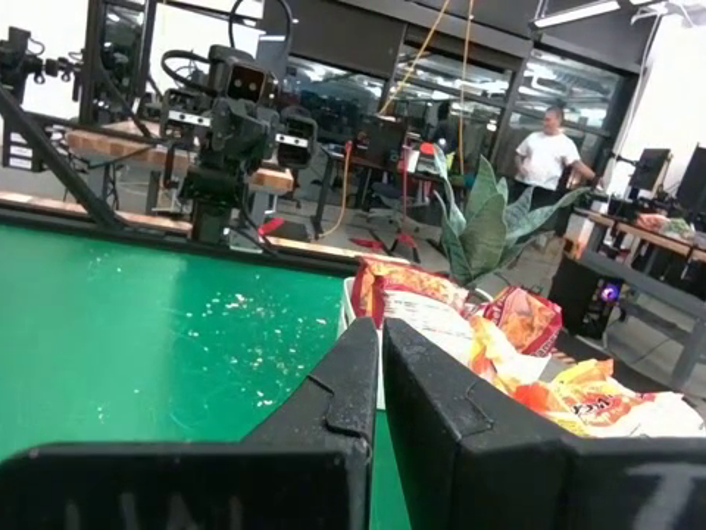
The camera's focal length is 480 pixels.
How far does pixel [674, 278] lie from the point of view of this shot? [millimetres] 3544 mm or so.
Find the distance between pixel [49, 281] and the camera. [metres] Approximately 0.53 m.
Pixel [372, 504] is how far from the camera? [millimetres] It's roughly 330 mm from the lens.
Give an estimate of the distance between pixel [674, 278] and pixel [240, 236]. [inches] I'd say 147 in.
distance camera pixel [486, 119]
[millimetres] It's 5181 mm away.
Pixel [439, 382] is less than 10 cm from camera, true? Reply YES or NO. YES
